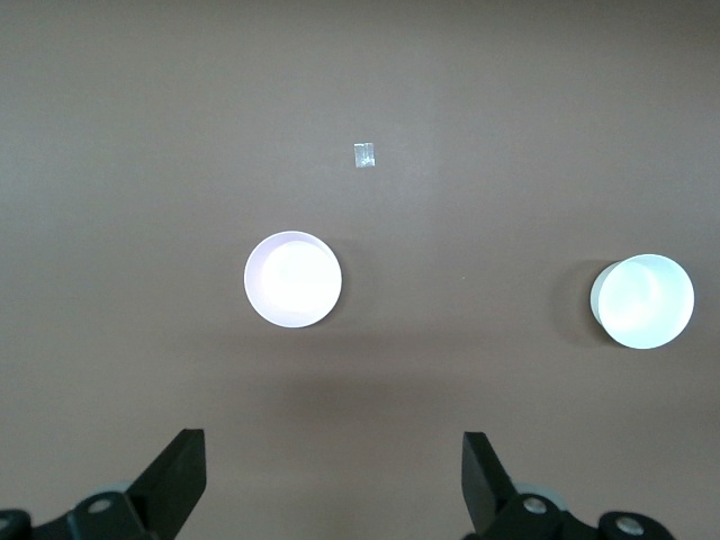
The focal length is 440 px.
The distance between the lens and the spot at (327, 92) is 53cm.
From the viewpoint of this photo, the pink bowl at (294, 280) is 56cm away.
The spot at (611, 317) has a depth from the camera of 56cm.
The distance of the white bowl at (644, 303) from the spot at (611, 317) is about 5cm.
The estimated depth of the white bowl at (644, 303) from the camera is 57cm.
